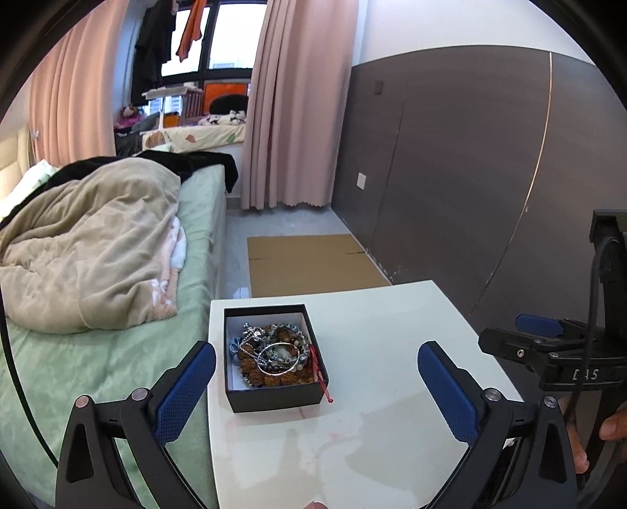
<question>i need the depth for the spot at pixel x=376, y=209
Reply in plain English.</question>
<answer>About 128.4cm.</answer>
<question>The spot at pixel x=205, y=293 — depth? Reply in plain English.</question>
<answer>42.2cm from the camera.</answer>
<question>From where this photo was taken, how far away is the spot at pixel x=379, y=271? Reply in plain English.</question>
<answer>Depth: 127.7cm.</answer>
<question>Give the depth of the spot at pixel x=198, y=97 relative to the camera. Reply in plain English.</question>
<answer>Its depth is about 163.4cm.</answer>
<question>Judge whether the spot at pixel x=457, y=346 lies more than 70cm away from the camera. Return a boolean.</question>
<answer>False</answer>
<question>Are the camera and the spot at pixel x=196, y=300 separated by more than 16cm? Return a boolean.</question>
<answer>True</answer>
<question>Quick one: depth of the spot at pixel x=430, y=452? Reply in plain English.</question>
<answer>About 20.3cm.</answer>
